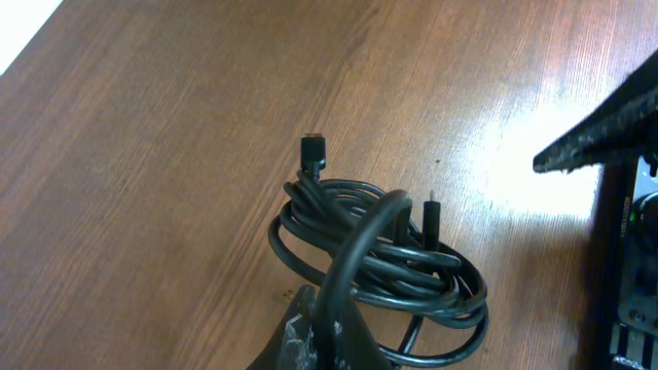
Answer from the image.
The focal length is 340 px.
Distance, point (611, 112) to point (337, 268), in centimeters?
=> 16.7 cm
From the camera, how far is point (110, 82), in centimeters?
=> 42.3 cm
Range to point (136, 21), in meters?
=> 0.453 m
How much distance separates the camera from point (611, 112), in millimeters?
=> 161 mm
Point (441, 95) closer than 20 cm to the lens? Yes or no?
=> no
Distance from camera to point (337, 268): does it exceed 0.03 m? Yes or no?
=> yes
